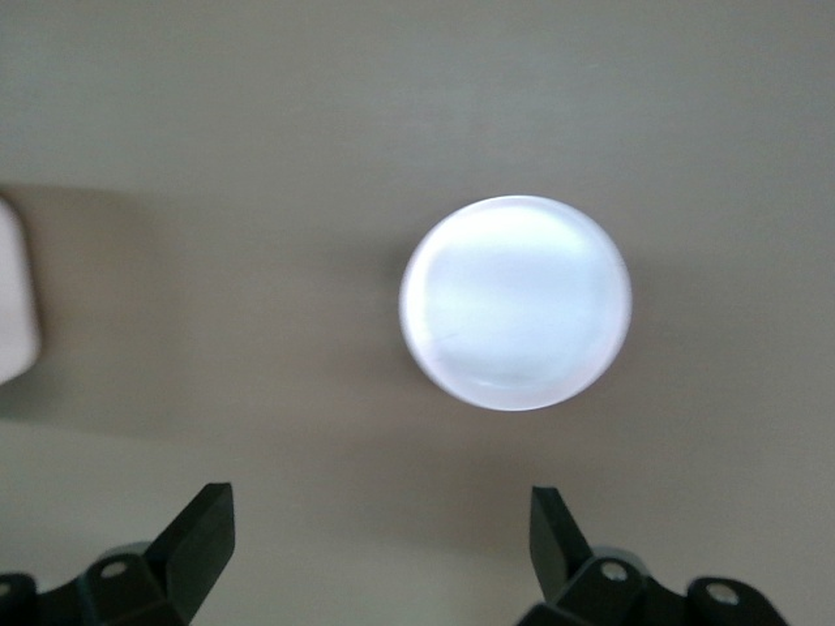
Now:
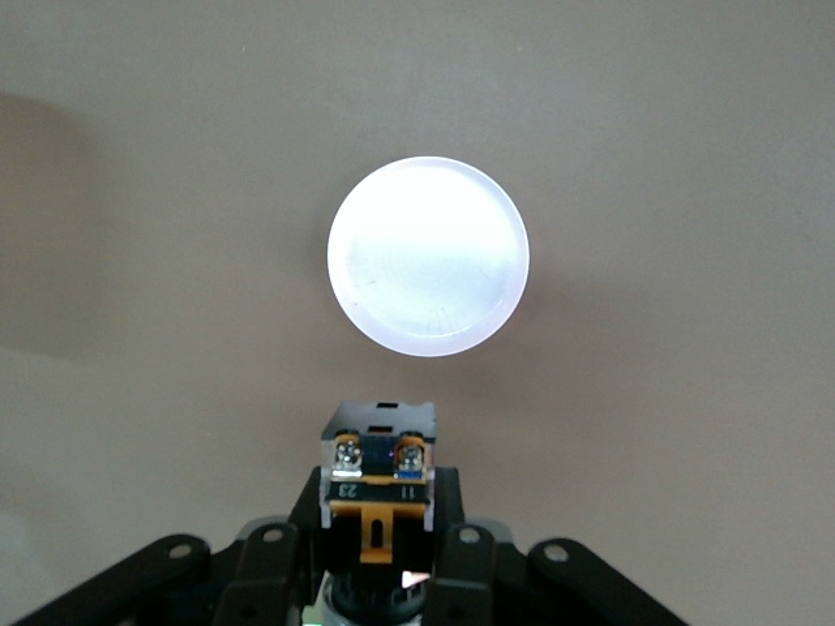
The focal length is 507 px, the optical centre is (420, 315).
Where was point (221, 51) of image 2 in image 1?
[273, 115]
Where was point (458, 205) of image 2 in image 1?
[540, 244]
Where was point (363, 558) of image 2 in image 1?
moved
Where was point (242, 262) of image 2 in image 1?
[313, 328]
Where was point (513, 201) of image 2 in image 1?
[601, 232]
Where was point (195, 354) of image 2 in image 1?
[274, 425]
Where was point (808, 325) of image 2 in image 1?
out of view
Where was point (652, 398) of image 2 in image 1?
[787, 434]
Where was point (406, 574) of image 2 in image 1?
out of view
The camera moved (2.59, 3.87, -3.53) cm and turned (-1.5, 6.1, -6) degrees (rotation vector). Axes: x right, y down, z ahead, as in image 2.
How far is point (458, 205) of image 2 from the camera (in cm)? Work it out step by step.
In image 1: (540, 244)
Lens distortion: small
Corrected for the turn = (540, 244) rotated by (1.5, -6.1, 6) degrees = (492, 242)
Parallax in y = 242 − 205 = 37 px
Pixels from centre = 242 − 315 = -73 px
Depth = (focal length × move down − pixels from centre × move ahead) / parallax = (507 × 3.87 − (-73) × (-3.53)) / 37 = (1962.09 − 257.69) / 37 = 1704.4 / 37 = 46.1 cm
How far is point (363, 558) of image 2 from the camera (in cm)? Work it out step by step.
In image 1: it moved, so can't triangulate
Depth ≈ 11.9 cm
